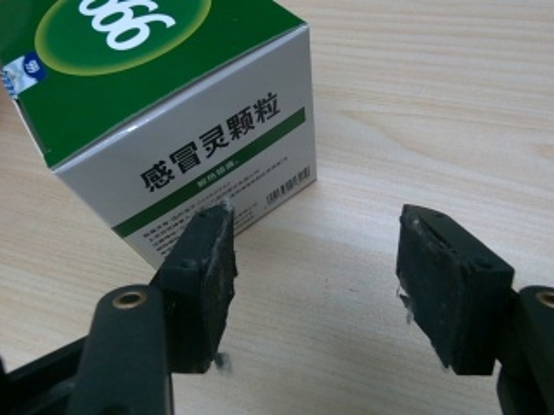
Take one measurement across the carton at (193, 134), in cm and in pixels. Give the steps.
Actual size ≈ 8.7 cm
Edges: (32, 134), (314, 134)
Size in the image = 314 - 32 = 282 px
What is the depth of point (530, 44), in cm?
19.9
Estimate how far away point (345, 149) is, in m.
0.175
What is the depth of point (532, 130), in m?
0.170
